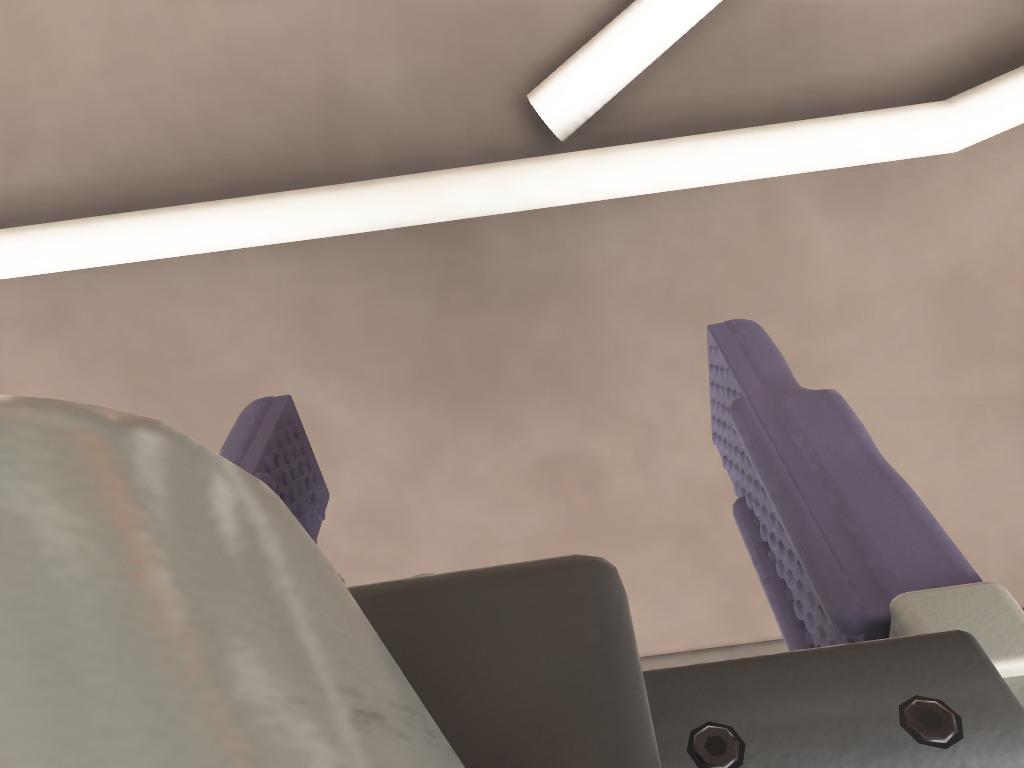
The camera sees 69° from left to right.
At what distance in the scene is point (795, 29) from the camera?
0.202 m

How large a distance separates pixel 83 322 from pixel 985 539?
0.345 m

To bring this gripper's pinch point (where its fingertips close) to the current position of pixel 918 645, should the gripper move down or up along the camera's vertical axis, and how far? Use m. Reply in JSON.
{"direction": "down", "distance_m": 0.017}

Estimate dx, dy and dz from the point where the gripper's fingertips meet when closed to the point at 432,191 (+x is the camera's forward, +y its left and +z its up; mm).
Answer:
(37, 20, 57)

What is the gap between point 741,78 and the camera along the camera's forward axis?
0.208 metres

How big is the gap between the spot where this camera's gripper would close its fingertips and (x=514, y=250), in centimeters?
8.9

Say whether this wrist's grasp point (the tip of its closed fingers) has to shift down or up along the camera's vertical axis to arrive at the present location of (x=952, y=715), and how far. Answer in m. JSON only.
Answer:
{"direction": "down", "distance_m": 0.021}

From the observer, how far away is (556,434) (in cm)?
26.8

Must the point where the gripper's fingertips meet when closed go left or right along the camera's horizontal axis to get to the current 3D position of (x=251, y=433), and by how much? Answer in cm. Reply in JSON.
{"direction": "left", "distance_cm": 4.8}

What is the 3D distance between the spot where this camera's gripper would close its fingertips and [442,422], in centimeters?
11.0

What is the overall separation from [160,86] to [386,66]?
0.209ft

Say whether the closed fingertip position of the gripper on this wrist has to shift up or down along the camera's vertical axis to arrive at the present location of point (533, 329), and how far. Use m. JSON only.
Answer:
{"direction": "up", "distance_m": 0.025}

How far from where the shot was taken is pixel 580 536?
11.53 inches

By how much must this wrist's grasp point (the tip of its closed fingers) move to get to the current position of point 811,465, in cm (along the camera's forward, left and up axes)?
(-5.2, -4.4, -0.5)

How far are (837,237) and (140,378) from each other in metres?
0.235

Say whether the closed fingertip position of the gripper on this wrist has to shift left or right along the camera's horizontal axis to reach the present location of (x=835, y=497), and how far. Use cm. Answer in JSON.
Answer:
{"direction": "right", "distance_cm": 4.4}

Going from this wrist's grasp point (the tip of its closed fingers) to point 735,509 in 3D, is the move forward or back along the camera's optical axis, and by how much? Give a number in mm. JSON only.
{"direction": "back", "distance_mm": 23}

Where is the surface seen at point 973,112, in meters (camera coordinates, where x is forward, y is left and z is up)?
(0.187, -0.116, 0.068)

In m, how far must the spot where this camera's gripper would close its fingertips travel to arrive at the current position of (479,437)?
0.112

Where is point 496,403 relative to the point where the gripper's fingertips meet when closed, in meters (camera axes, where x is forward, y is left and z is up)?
(0.103, 0.004, 0.000)
